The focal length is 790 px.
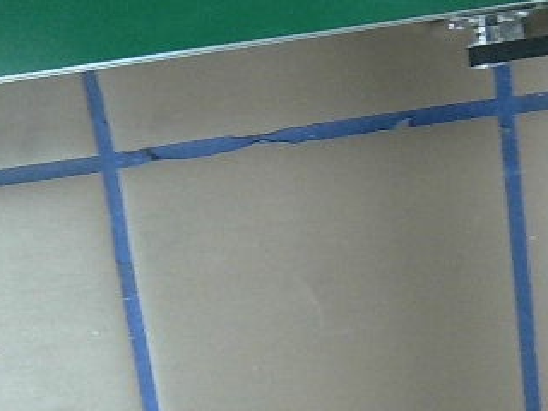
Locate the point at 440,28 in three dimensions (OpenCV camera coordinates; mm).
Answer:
(97, -103, 470)

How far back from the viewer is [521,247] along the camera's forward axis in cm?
48.5

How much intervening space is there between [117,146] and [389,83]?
0.167 metres

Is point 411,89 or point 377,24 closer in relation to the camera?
point 377,24

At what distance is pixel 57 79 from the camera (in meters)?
0.479

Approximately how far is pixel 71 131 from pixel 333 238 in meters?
0.172

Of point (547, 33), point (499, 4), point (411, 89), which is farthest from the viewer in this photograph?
point (411, 89)

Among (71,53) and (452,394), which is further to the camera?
(452,394)

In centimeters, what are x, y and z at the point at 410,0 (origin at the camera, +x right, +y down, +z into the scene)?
(6.7, -10.1, 40.0)

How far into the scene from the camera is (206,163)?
1.583 feet

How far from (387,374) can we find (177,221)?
16.3 centimetres

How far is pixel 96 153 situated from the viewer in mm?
483

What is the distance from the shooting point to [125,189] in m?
0.485

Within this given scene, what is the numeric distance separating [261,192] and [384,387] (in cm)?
14.6

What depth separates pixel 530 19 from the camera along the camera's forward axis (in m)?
0.430

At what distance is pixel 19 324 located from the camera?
49.6cm

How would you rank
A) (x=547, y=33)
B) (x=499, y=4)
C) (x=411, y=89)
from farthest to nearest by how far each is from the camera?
(x=411, y=89) → (x=547, y=33) → (x=499, y=4)

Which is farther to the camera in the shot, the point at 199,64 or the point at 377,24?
the point at 199,64

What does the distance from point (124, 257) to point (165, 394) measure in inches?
3.64

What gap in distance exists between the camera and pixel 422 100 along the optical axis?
0.476 m

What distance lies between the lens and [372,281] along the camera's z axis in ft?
1.604

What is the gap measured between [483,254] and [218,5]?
21.9 centimetres

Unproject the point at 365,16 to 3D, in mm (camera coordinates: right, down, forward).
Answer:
(45, -93, 400)
